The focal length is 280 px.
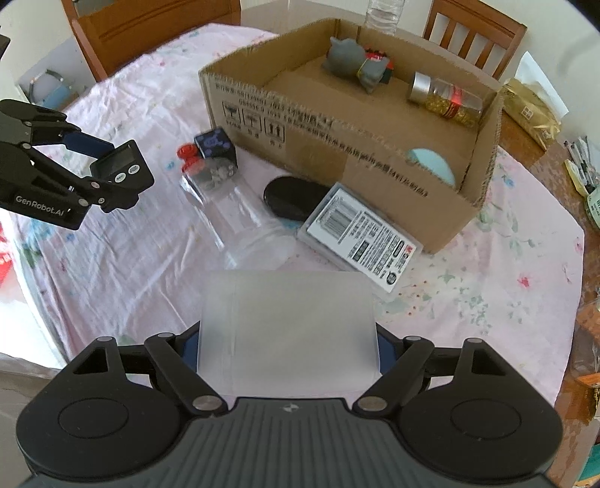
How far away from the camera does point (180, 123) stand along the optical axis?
0.885 ft

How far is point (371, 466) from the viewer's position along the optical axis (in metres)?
0.037

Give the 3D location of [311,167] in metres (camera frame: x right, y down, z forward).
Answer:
(0.017, -0.073, 0.220)

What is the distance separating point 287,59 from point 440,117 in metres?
0.200

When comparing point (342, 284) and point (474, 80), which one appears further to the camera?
point (474, 80)

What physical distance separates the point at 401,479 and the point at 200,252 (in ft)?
0.674

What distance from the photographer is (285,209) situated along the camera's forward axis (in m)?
0.218

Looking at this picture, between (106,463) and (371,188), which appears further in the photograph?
(371,188)

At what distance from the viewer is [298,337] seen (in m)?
0.112

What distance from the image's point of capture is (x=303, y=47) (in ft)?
0.917

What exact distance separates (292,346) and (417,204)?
133 mm

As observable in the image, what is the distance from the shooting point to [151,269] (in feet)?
0.678

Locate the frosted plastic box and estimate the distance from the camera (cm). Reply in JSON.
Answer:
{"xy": [288, 323], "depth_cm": 11.5}

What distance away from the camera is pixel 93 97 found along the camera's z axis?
30.8 cm

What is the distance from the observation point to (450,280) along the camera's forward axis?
0.682 feet

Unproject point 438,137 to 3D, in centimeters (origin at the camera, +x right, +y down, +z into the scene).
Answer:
(16.7, -13.5, 26.2)

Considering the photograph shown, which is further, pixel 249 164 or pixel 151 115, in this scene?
pixel 151 115

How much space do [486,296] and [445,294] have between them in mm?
47

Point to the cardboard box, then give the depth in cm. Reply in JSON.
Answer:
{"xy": [375, 165], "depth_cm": 17.7}
